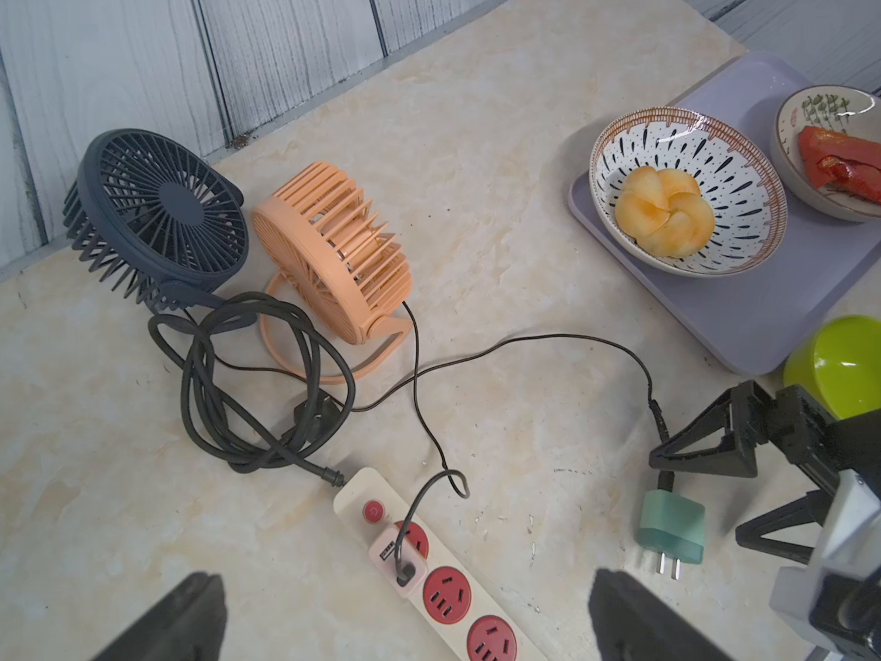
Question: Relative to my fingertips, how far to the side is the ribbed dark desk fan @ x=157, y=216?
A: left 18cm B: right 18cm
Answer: A

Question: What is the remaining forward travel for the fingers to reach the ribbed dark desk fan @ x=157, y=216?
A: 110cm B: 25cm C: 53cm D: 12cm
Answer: B

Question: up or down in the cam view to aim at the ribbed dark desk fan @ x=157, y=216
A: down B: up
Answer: B

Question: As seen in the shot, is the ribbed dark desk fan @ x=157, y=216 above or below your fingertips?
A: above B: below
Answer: A

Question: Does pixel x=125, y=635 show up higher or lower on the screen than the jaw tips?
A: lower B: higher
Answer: A

